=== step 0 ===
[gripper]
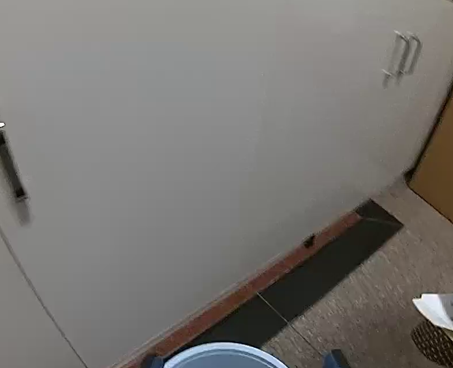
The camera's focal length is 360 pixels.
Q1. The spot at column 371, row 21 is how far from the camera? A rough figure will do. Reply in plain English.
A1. That's 0.54 meters.

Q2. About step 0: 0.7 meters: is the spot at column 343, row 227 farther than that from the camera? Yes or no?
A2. Yes.

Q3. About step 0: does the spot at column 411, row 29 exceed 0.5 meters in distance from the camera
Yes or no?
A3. Yes.

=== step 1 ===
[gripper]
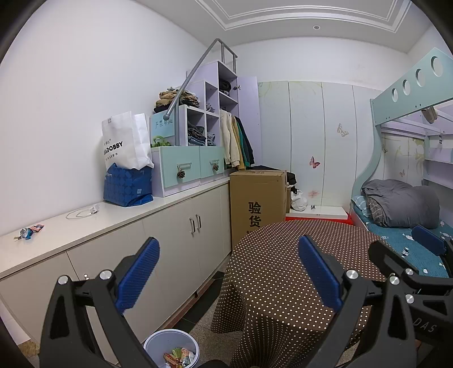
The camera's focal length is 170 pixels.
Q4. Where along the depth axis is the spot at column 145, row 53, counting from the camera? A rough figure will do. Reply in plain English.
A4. That's 1.03 meters.

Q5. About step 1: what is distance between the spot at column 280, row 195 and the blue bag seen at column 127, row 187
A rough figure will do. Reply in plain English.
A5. 1.06 meters

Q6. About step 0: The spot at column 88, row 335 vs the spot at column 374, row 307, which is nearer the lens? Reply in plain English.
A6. The spot at column 88, row 335, I think.

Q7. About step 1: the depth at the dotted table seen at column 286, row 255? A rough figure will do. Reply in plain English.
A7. Approximately 0.47 meters.

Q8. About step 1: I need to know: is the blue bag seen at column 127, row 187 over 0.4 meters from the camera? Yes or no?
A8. Yes.

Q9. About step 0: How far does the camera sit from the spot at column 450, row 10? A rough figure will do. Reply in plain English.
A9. That's 0.70 meters.

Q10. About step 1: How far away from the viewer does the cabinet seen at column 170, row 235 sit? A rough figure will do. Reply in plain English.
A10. The cabinet seen at column 170, row 235 sits about 0.87 meters away.

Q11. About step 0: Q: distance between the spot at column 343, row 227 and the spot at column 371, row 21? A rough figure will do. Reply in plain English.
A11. I'd say 0.68 meters.

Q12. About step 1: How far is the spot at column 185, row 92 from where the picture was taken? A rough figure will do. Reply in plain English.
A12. It's 1.14 meters away.

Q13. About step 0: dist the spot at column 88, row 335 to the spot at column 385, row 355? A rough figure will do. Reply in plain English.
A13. That's roughly 0.68 meters.

